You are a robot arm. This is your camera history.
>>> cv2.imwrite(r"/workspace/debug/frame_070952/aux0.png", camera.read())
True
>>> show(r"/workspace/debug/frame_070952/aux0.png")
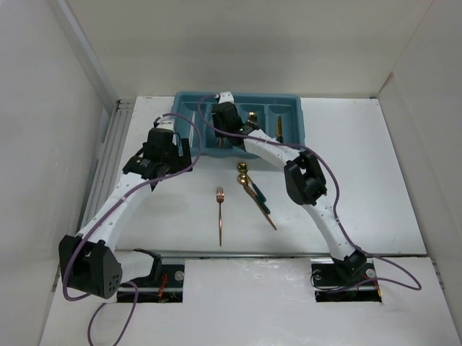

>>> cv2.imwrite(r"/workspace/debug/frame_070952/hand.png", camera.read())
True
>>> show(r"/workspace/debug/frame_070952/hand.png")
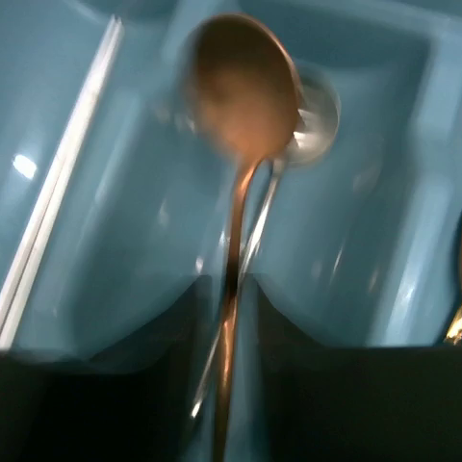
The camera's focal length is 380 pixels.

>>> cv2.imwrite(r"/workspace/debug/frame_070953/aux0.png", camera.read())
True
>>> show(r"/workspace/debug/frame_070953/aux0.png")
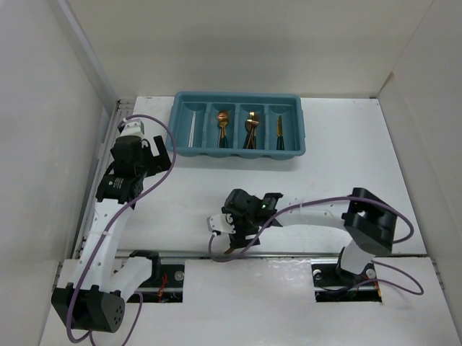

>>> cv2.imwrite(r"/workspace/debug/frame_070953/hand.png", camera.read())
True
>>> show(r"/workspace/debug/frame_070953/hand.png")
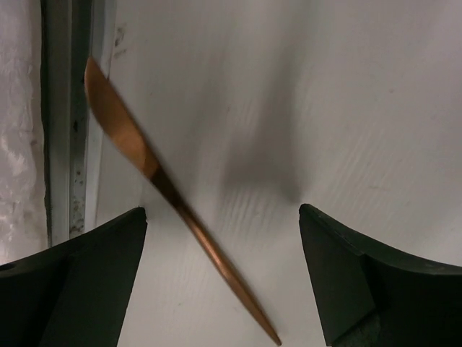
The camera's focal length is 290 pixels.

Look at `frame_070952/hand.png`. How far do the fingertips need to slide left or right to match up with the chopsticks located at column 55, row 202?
102 mm to the left to line up with the chopsticks located at column 55, row 202.
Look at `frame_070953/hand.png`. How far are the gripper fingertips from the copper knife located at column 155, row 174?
It measures 39 mm.
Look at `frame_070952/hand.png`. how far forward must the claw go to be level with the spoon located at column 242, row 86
The spoon located at column 242, row 86: 44 mm.
